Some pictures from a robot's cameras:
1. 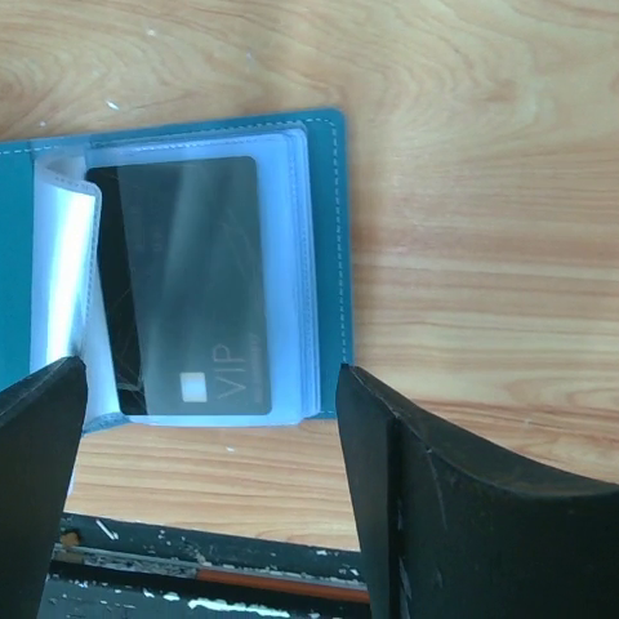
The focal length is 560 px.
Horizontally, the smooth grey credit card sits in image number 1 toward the left.
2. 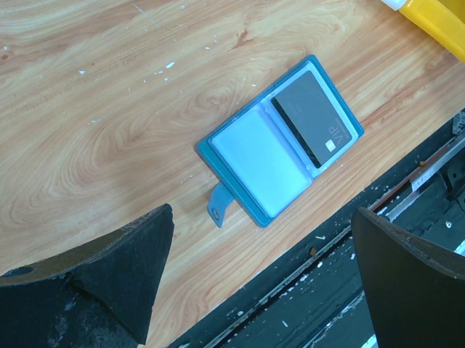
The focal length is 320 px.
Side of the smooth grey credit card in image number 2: right.
